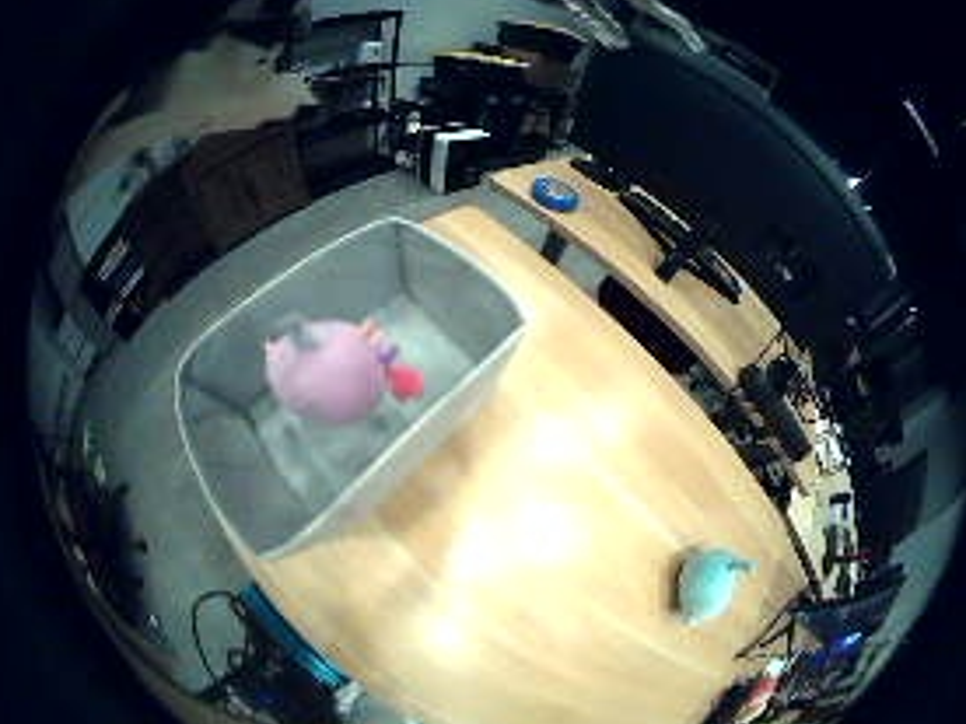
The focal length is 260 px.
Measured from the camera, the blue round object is 53.7 centimetres away.
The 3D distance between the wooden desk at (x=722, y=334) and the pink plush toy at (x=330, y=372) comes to 73.9 centimetres.
